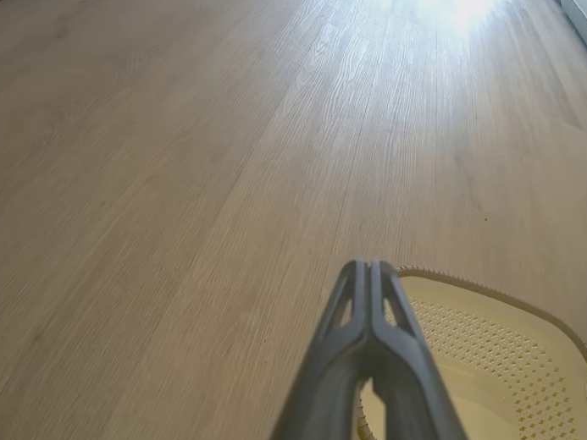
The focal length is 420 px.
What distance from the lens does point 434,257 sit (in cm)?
71.6

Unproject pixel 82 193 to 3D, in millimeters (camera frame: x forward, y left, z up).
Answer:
(679, 304, 39)

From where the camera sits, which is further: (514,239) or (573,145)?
(573,145)

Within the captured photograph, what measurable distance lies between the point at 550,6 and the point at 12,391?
2895mm

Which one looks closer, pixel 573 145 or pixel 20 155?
pixel 20 155

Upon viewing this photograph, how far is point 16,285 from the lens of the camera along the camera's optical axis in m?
0.567

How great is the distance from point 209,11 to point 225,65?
0.262 meters

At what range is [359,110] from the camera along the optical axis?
3.240 feet

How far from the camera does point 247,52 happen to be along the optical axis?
1050 mm

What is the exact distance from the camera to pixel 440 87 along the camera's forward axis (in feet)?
3.858

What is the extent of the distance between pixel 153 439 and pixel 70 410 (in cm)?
9.1

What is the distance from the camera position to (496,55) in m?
1.461

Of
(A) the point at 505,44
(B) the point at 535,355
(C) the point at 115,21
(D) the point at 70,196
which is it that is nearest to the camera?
(B) the point at 535,355

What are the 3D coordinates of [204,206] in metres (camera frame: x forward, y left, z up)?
(0.702, 0.138, 0.022)

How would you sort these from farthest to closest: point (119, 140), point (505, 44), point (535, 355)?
point (505, 44) → point (119, 140) → point (535, 355)

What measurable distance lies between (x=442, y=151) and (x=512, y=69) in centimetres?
75.3

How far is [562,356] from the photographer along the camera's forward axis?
1.542 ft

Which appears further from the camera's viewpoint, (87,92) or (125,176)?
(87,92)

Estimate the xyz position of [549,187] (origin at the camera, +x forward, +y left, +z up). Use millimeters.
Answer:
(948, -642, 84)

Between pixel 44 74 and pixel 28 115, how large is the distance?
12.4 cm

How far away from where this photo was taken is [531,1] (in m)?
2.176

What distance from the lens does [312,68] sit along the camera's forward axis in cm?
107.3

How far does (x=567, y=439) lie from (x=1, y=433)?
605 millimetres
